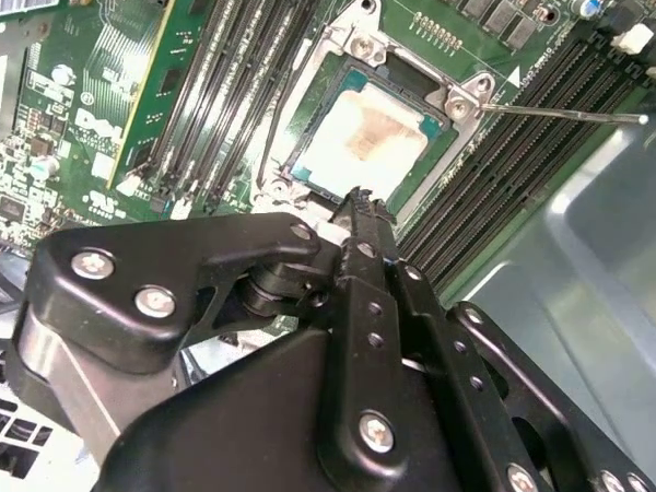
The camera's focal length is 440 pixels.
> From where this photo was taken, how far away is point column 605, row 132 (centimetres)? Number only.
18.7
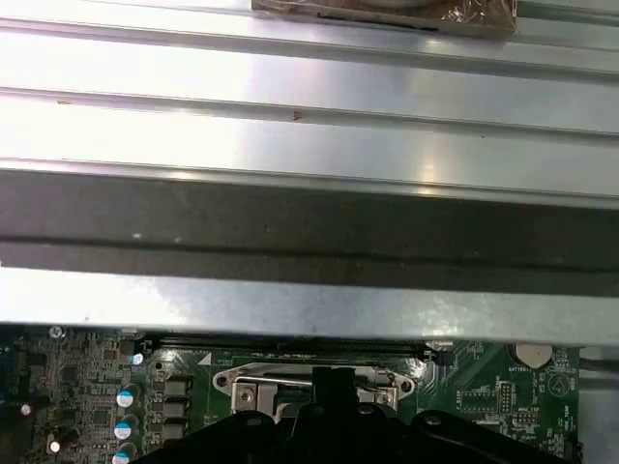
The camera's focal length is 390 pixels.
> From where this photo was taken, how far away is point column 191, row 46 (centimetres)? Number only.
22.3
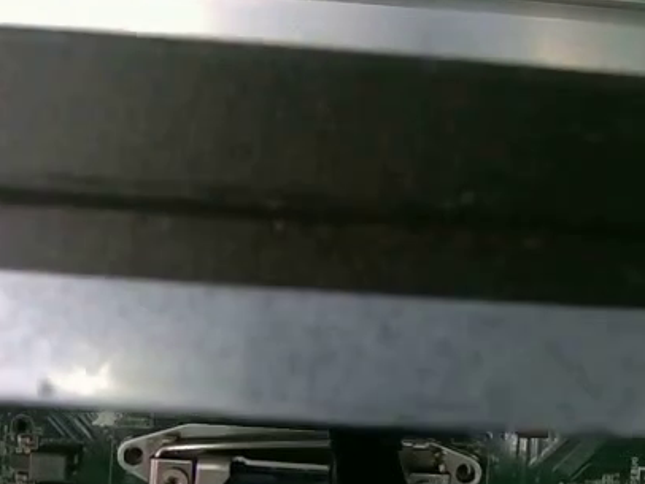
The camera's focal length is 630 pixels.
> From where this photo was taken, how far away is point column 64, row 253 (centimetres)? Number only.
9.0
